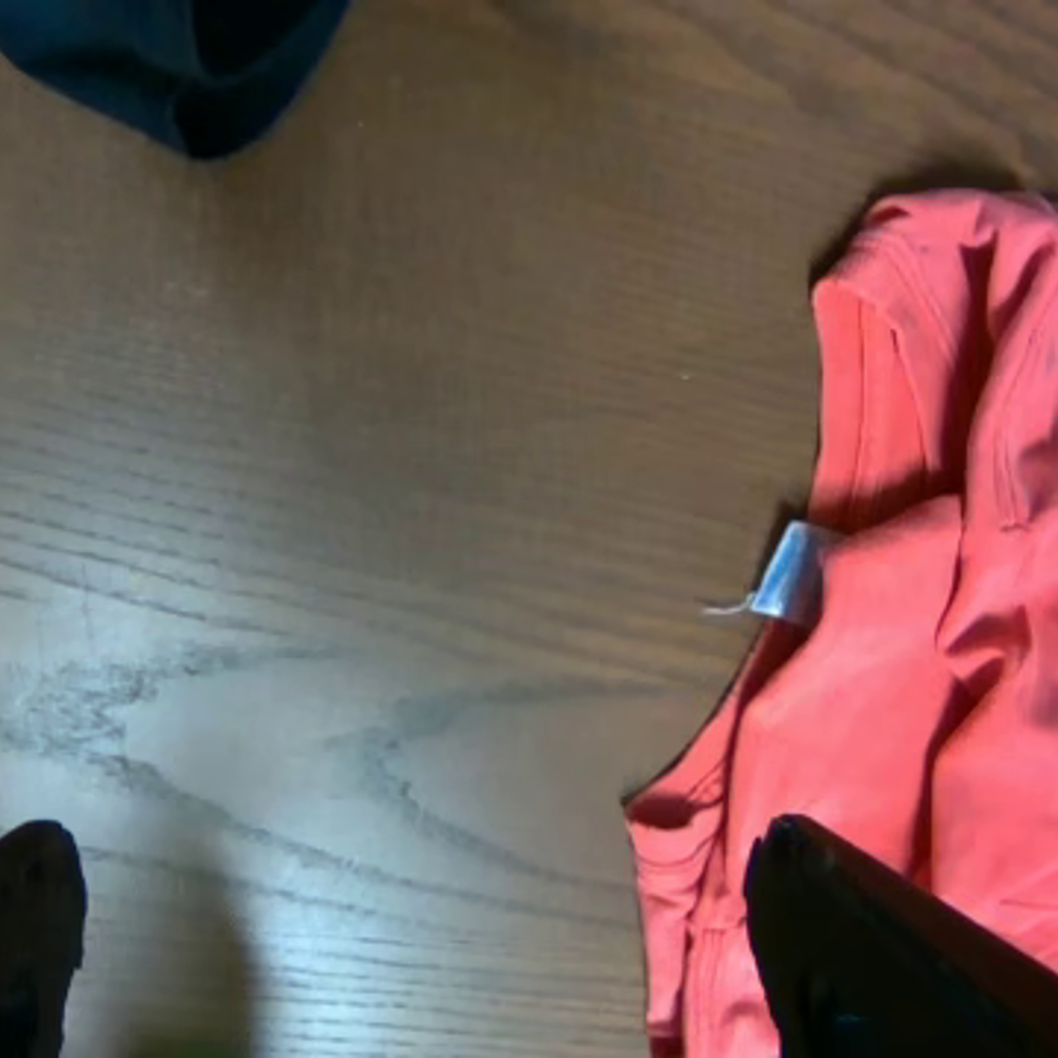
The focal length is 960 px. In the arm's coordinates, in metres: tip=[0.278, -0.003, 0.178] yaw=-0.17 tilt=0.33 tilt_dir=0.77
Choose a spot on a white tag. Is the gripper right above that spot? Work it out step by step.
White tag: pixel (786, 598)
Where the gripper would land: (283, 522)
Gap right in the picture ~ 0.161 m
Gap up in the picture ~ -0.027 m
Picture right, in the arm's axes = (cos(yaw), sin(yaw)) = (cos(-0.17), sin(-0.17)) = (0.986, -0.169)
Picture up, in the arm's axes = (-sin(yaw), cos(yaw)) = (0.169, 0.986)
Move = gap right * picture right + gap up * picture up = 0.161 * (0.986, -0.169) + (-0.027) * (0.169, 0.986) = (0.154, -0.054) m
Goal = tip + move = (0.278, -0.003) + (0.154, -0.054) = (0.432, -0.057) m
Distance to move = sqrt(0.154**2 + (-0.054)**2) = 0.163 m
Lined up (within 0.02 m)? 0.163 >= 0.02, so no
